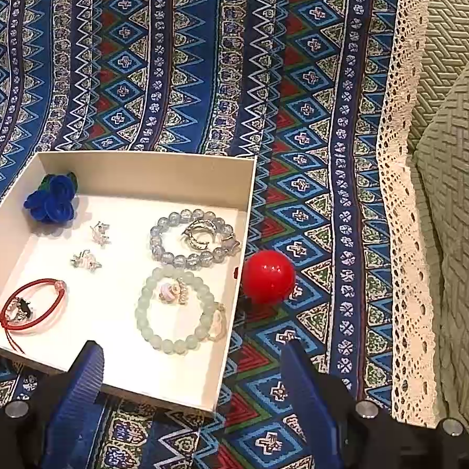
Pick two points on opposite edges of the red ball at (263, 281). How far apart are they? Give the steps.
Real size: about 3.5 cm
Edges: (246, 297), (289, 259)
Size in pixels = sqrt((289 - 246)^2 + (297 - 259)^2) = 57 px
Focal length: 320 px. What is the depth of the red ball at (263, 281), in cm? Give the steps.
Distance from the camera = focal length * real size / size in pixels = 320 * 3.5 / 57 = 19.6 cm
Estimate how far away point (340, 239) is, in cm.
24.3
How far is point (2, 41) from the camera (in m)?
0.305
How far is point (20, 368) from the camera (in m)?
0.208
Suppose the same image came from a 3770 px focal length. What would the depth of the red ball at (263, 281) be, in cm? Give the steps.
Distance from the camera = focal length * real size / size in pixels = 3770 * 3.5 / 57 = 231.5 cm
